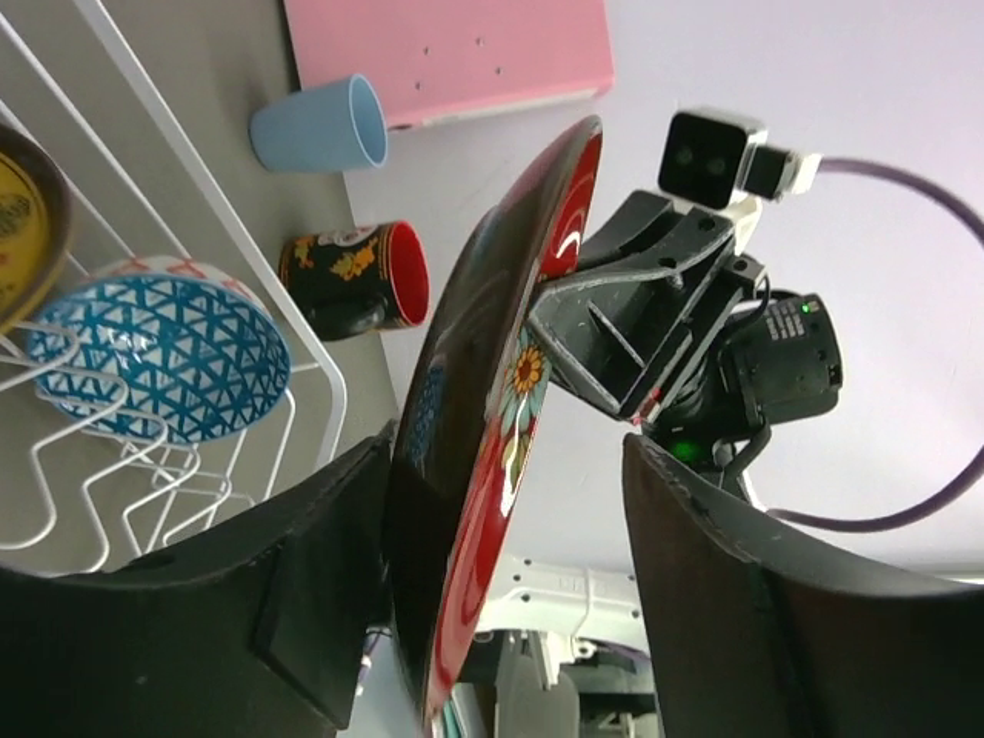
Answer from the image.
To separate the mug from the gripper, is it good advice to move the mug toward the camera image's right?
no
If a wipe transition reveals the image starting from the right edge, is the gripper revealed after or before the mug?
before
